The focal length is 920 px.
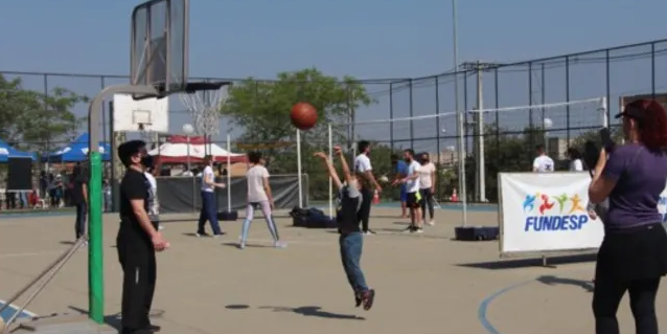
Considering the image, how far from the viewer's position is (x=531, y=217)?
13885 mm

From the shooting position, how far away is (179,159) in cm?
3884

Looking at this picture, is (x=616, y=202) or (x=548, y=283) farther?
(x=548, y=283)

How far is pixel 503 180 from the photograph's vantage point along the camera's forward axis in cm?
1381

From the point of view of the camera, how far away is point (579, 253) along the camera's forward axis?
14413 mm

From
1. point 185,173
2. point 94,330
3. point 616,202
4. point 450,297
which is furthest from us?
point 185,173

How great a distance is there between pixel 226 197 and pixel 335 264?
1635 centimetres

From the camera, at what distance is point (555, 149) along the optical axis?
3332 cm

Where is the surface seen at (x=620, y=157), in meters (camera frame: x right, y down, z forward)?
(1.91, -0.06, 6.02)

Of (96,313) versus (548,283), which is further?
(548,283)

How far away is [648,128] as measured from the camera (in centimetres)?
609

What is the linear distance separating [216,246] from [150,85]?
9.67 metres

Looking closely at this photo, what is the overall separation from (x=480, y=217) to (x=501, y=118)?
8.53 metres

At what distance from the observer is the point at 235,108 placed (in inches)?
1897

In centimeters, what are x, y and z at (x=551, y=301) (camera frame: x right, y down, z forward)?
(257, 158, 1065)

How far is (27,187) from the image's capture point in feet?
123

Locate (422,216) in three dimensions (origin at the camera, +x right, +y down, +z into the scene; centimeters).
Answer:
(233, 128, 2377)

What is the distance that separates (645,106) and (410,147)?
29.8 meters

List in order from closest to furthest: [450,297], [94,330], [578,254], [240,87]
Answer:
[94,330] → [450,297] → [578,254] → [240,87]

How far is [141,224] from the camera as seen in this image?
8698 millimetres

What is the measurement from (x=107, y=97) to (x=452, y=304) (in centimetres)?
459

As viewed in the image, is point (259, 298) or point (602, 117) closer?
point (259, 298)

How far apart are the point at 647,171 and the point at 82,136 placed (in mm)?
36505
